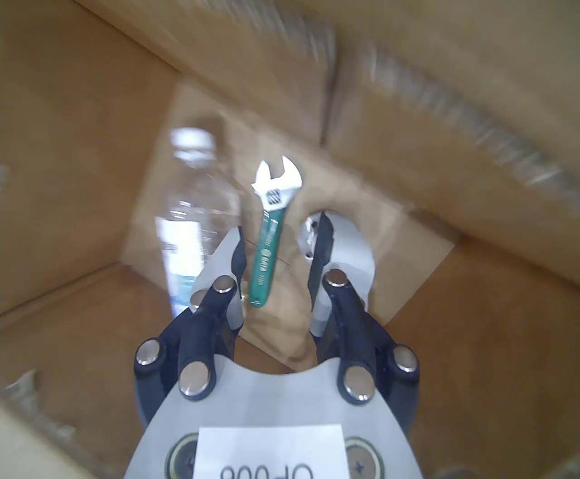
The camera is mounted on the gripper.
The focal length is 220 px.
- Not the pixel distance, the real one: how far is the green-handled adjustable wrench at (271, 217) from point (457, 400)?
- 17 cm
- Guess how far point (451, 447) is from the lens.
- 10 cm
- i need the depth for the green-handled adjustable wrench at (271, 217)
- 20 cm
